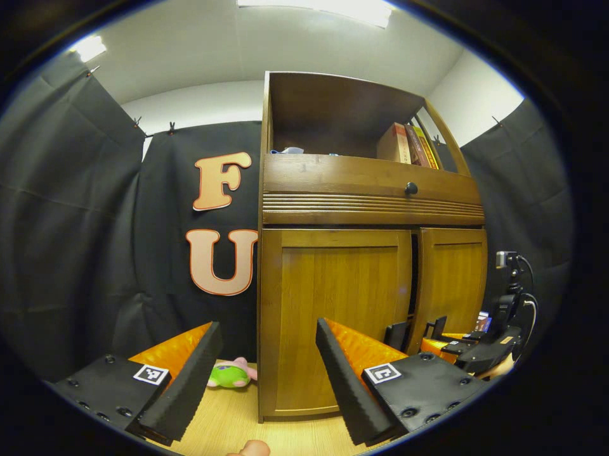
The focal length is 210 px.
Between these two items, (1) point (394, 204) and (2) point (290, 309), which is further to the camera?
(1) point (394, 204)

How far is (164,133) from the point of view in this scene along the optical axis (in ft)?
2.91

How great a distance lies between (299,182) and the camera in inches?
13.42

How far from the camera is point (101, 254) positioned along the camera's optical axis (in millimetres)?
438

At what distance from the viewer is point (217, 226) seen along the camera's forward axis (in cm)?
74.3

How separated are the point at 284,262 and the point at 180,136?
1.12 meters

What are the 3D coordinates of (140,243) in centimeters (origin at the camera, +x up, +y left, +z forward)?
(-7.4, 68.5, 65.0)

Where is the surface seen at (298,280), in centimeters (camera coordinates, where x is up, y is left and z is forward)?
(-9.3, 0.7, 30.7)

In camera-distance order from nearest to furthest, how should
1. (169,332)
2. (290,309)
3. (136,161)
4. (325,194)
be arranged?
(290,309) < (325,194) < (169,332) < (136,161)

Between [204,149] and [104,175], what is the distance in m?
0.52

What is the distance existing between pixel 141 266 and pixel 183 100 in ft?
5.11

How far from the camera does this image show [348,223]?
1.098ft

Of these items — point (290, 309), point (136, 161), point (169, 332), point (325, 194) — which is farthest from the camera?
point (136, 161)

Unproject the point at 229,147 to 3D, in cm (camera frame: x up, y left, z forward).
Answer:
(46.3, 35.3, 88.6)

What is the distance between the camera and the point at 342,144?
0.82 m

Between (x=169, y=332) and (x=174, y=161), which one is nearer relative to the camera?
(x=169, y=332)

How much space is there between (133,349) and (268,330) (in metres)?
0.71

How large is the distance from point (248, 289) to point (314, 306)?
1.645 feet

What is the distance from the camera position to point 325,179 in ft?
1.14

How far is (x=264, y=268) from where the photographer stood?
0.30 m

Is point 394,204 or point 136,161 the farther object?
point 136,161

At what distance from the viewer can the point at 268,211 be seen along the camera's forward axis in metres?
0.32

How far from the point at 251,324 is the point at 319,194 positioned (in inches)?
26.38
